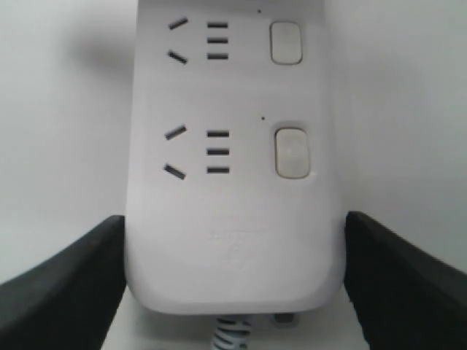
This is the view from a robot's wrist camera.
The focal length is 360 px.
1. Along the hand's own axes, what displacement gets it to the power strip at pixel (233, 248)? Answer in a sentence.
Move the gripper 0.1 centimetres left, 1.3 centimetres up and 1.5 centimetres back.
